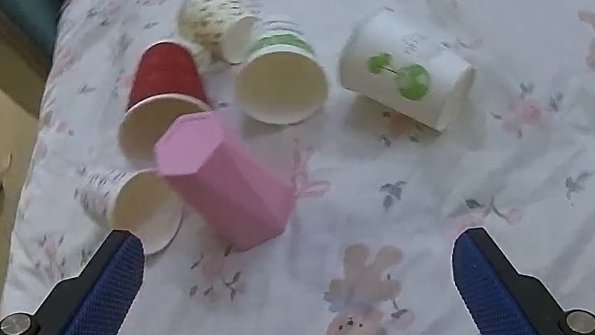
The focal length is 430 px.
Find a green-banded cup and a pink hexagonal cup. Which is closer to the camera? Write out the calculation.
Green-banded cup: pixel (280, 79), depth ≈ 33.9 cm
Pink hexagonal cup: pixel (224, 188), depth ≈ 26.7 cm
Compare the depths: 26.7 < 33.9
Closer to the camera: pink hexagonal cup
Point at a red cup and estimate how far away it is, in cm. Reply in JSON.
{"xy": [164, 96], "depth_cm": 32.8}
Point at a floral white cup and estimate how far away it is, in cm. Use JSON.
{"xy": [136, 205], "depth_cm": 32.3}
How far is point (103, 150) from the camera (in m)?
0.45
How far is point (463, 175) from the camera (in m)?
0.28
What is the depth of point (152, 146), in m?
0.35
